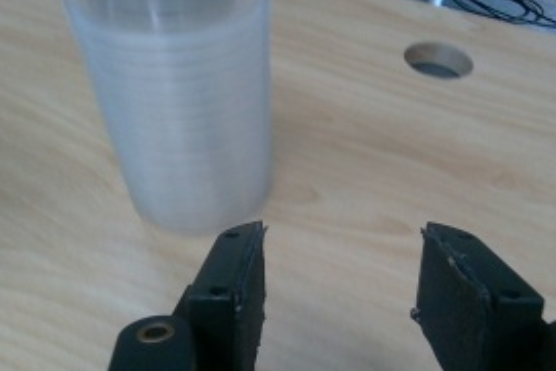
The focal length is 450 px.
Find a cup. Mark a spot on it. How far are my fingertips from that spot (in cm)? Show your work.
Where the fingertips would meet: pixel (334, 272), depth ~ 11.2 cm
Cup: pixel (173, 48), depth ~ 14.3 cm
Forward = object depth - fingertip depth = 14.3 - 11.2 = 3.1 cm
Right of the fingertips ~ -4.9 cm
Down from the fingertips ~ -7.0 cm
Straight-line distance = sqrt(forward**2 + right**2 + down**2) = sqrt(3.1**2 + (-4.9)**2 + (-7.0)**2) = 9.1 cm
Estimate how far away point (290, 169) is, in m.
0.243
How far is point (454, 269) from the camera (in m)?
0.086
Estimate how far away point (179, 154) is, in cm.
17.7
